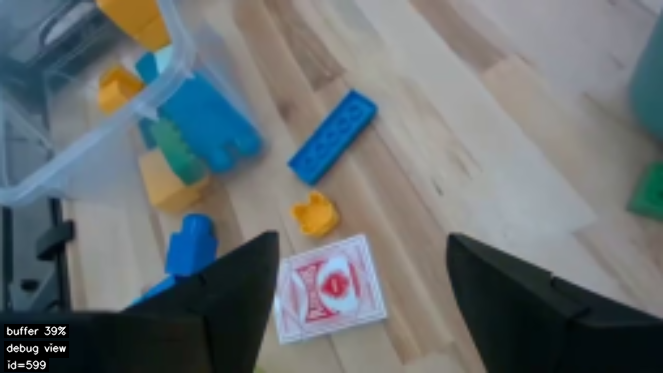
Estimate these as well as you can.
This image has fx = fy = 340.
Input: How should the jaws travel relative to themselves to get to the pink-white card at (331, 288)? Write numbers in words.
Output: Left: one centimetre, down: eleven centimetres, forward: thirteen centimetres
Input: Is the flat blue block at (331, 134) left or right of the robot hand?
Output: Left
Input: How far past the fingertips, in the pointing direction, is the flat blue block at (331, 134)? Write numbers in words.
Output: Twenty-two centimetres
